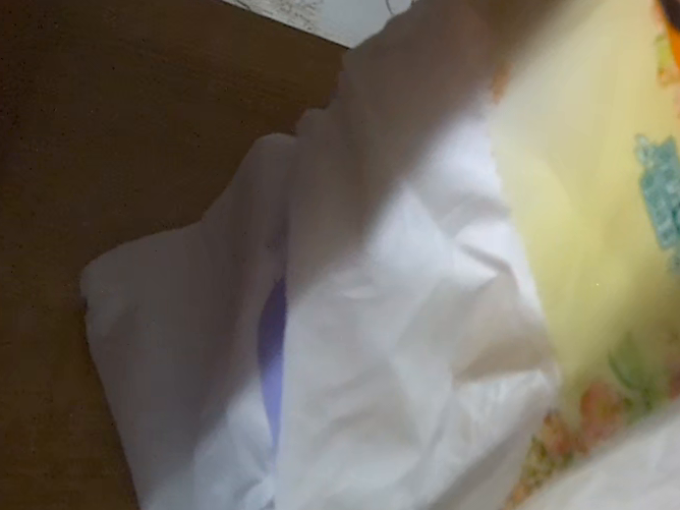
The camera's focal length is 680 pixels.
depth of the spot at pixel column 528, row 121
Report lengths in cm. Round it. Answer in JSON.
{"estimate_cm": 11}
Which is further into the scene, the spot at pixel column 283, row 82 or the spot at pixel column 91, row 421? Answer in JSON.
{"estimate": "spot at pixel column 283, row 82"}
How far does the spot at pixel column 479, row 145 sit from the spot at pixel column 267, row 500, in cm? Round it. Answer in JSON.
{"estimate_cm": 10}
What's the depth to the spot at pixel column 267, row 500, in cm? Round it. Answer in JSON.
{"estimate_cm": 18}
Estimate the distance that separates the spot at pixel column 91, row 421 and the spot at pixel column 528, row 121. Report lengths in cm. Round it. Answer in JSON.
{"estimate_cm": 16}
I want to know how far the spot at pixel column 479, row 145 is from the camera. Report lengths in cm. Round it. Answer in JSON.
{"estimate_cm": 12}
